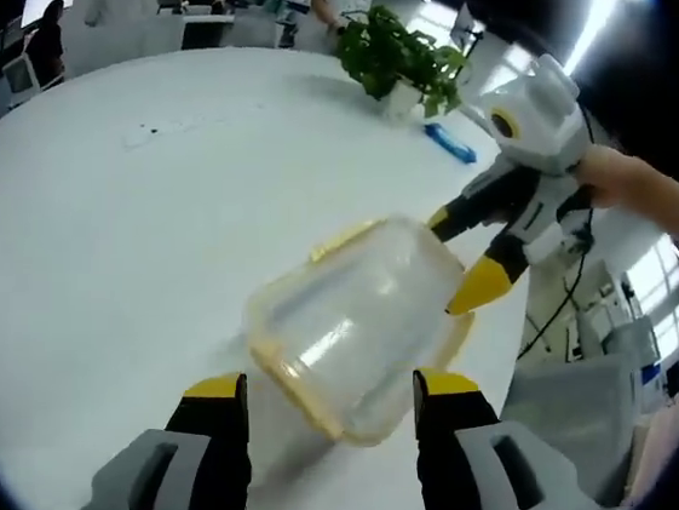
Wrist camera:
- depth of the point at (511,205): 7.5 inches
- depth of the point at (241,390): 3.5 inches
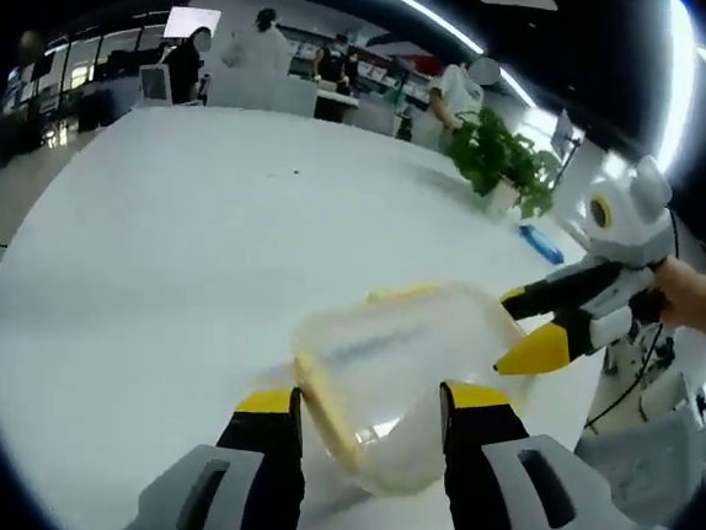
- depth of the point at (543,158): 22.5 inches
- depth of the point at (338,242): 12.6 inches
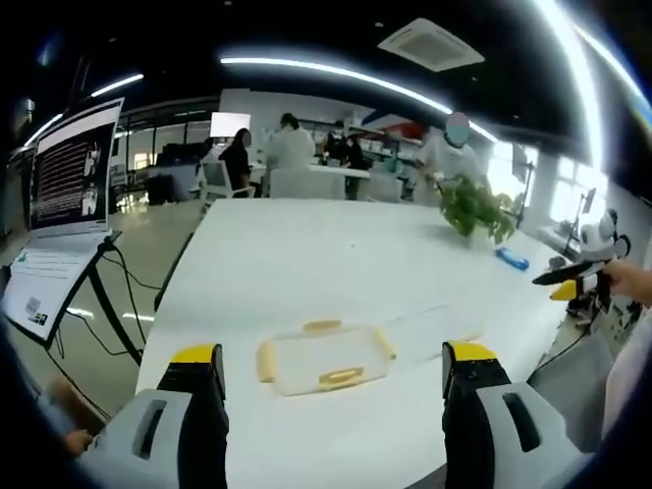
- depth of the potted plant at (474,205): 28.4 inches
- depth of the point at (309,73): 137.4 inches
